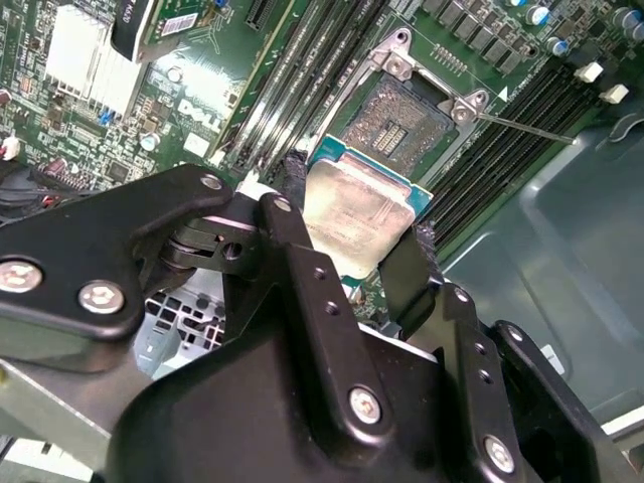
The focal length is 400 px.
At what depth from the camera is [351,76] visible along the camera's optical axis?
0.708 ft

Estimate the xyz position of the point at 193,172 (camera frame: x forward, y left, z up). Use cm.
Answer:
(10.4, 3.3, 1.7)

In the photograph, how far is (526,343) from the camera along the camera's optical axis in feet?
0.37

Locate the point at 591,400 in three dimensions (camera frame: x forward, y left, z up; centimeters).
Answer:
(15.6, -10.7, -6.4)

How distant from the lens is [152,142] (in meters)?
0.24

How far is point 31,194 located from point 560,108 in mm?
328

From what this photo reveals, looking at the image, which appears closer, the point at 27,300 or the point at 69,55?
the point at 27,300

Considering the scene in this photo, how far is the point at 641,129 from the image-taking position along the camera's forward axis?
203 millimetres

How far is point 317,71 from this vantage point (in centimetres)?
21.4

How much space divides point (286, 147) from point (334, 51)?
60 millimetres

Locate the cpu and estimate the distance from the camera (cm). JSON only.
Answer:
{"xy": [352, 206], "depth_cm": 14.3}

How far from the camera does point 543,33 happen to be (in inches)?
7.92

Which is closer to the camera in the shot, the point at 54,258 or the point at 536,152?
the point at 54,258

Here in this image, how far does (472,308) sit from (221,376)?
0.08 meters

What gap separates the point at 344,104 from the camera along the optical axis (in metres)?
0.22

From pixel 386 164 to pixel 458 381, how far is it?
18.0 cm

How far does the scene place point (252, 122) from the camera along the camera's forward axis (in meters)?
0.23

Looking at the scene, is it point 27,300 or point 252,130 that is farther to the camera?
point 252,130
